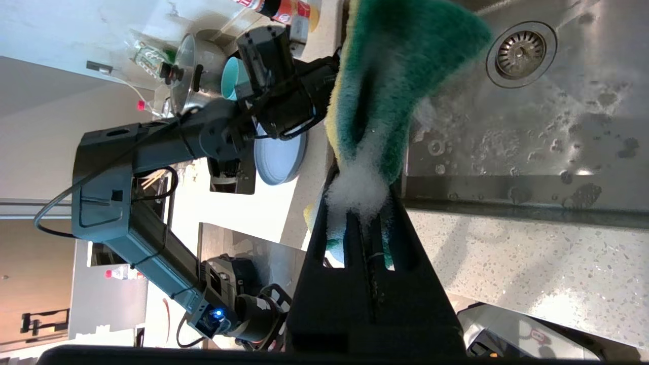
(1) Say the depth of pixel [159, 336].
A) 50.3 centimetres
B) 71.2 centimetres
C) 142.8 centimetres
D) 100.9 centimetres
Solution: C) 142.8 centimetres
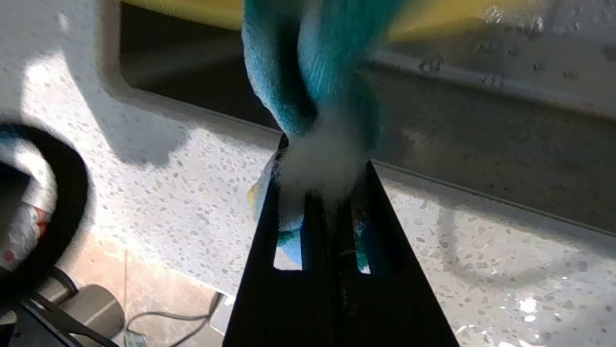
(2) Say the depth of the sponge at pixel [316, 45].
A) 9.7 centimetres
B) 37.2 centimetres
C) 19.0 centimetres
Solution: A) 9.7 centimetres
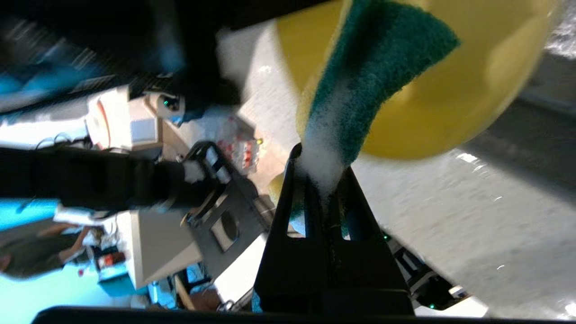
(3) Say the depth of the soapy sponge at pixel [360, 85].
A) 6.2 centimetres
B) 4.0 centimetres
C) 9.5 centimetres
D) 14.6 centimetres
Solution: C) 9.5 centimetres
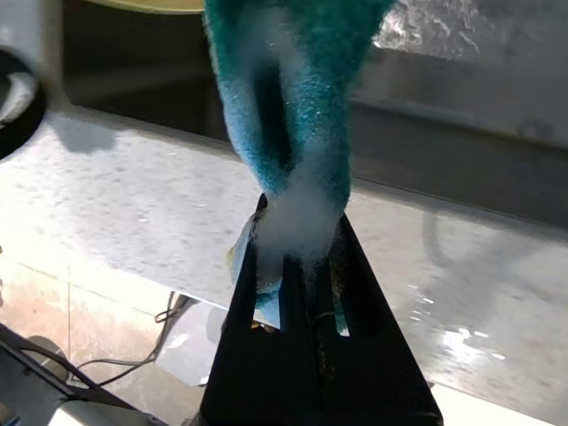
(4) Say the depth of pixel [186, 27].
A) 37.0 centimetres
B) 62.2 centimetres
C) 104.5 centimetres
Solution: A) 37.0 centimetres
